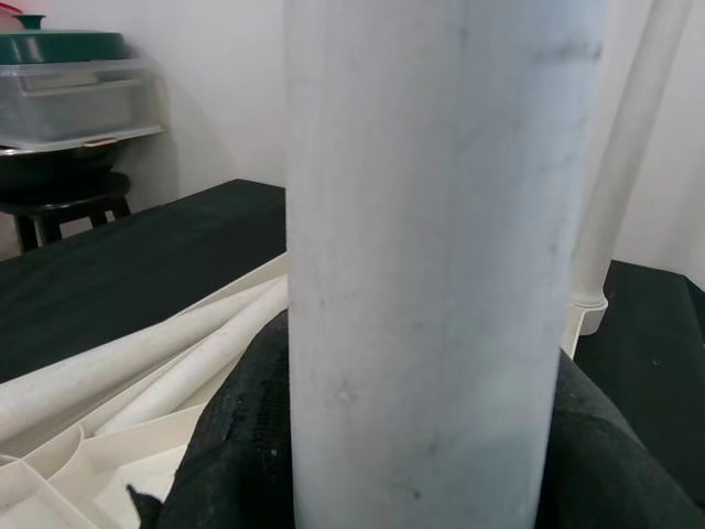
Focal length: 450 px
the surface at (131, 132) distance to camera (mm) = 882
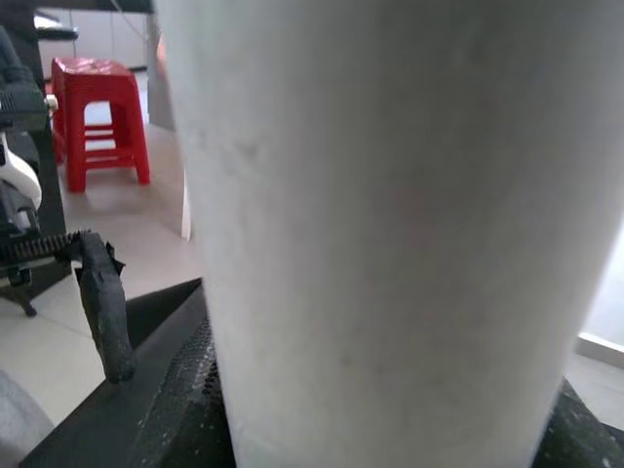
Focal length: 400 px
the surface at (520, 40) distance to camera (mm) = 38
